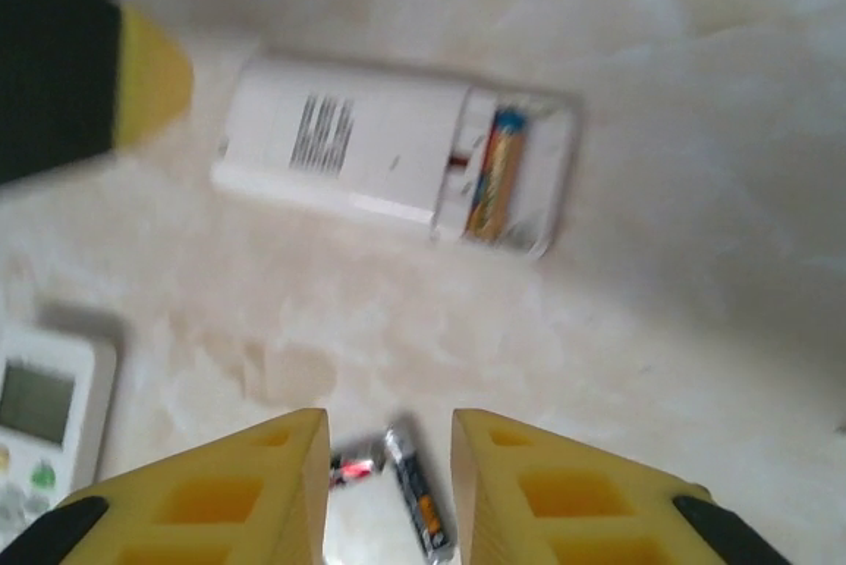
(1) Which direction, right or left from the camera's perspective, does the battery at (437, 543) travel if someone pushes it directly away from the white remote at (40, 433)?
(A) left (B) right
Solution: (B) right
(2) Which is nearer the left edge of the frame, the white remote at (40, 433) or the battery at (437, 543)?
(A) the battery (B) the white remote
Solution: (B) the white remote
